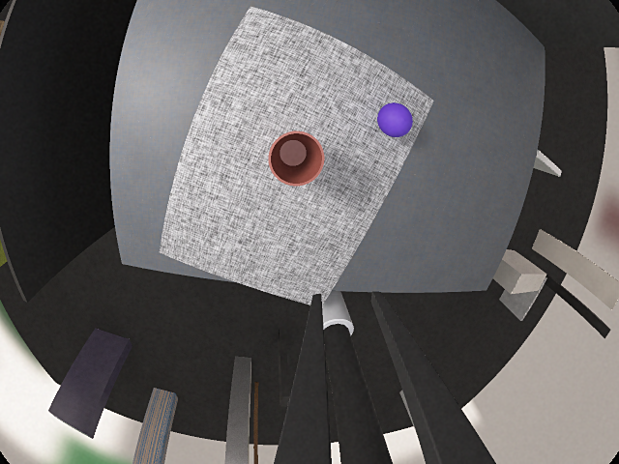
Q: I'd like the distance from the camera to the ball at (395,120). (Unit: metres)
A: ~0.301 m.
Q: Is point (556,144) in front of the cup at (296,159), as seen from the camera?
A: Nope.
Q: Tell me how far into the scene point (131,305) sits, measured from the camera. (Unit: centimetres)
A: ~139.2 cm.
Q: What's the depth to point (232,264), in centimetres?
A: ~42.6 cm.
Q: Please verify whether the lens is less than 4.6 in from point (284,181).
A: Nope.
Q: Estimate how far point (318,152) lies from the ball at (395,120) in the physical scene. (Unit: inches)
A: ~5.1 in.
